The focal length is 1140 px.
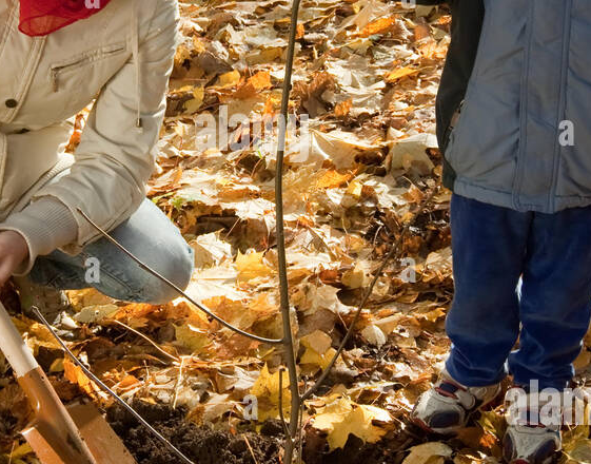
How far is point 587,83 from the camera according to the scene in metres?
2.36

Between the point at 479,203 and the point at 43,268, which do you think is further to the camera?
the point at 43,268

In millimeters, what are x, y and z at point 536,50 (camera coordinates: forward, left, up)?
(2343, -492, 372)

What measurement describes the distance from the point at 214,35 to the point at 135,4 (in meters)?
1.63

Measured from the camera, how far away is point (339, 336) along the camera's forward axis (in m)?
3.10

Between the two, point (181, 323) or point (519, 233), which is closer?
point (519, 233)

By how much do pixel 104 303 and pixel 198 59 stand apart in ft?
4.29

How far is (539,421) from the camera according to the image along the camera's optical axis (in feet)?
8.80

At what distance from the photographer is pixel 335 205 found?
3560mm

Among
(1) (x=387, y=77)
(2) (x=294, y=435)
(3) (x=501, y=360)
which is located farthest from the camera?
(1) (x=387, y=77)

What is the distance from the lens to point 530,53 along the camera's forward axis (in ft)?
7.71

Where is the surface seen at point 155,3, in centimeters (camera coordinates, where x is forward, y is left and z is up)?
(283, 35, 57)

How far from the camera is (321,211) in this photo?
140 inches

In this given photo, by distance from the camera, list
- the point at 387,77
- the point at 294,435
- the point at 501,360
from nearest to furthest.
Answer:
the point at 294,435 → the point at 501,360 → the point at 387,77

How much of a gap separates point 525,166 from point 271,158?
151cm

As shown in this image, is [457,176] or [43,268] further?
[43,268]

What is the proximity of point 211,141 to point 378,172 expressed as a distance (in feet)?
2.04

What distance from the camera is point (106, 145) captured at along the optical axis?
2864 mm

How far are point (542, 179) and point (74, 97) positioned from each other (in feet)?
3.93

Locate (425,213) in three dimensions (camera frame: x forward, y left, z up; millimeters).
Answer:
(3511, -395, 57)

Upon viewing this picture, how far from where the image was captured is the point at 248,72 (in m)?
4.17

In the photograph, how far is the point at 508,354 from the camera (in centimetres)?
276

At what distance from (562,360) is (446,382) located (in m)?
0.28
